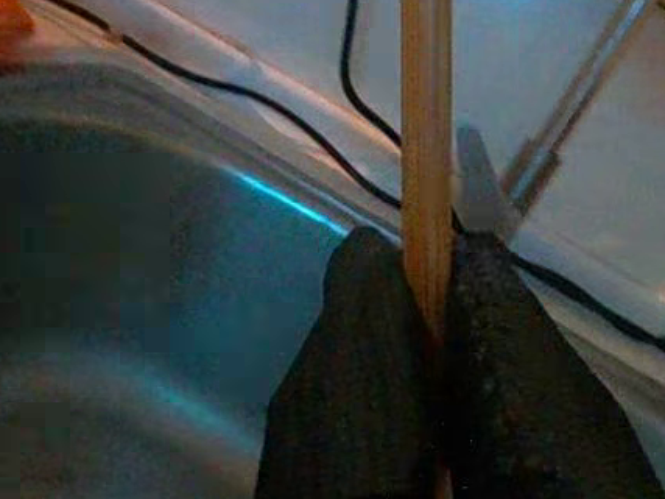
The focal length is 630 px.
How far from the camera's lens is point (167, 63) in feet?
1.503

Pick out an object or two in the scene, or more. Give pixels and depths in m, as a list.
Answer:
- chopstick (424, 70): 0.085 m

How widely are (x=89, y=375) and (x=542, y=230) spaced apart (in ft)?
1.016

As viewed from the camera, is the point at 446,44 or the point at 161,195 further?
the point at 161,195

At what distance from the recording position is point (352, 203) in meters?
0.400

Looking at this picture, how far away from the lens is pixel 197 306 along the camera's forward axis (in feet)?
1.289

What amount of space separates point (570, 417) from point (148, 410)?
0.377 meters

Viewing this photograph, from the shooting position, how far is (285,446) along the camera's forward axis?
0.209 ft

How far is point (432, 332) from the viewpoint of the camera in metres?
0.083

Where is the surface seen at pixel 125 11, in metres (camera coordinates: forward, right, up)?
(0.452, -0.149, 0.171)

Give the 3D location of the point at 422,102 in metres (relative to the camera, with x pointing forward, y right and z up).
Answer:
(0.084, 0.012, 0.020)

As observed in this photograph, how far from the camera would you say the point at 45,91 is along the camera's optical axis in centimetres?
33.0

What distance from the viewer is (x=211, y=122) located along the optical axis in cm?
39.9

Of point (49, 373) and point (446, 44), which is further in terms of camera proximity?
point (49, 373)

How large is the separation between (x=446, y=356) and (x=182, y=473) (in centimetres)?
34.1

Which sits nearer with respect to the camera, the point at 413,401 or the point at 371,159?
the point at 413,401

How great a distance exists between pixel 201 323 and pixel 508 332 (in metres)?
0.344

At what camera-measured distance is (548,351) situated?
6.7 centimetres
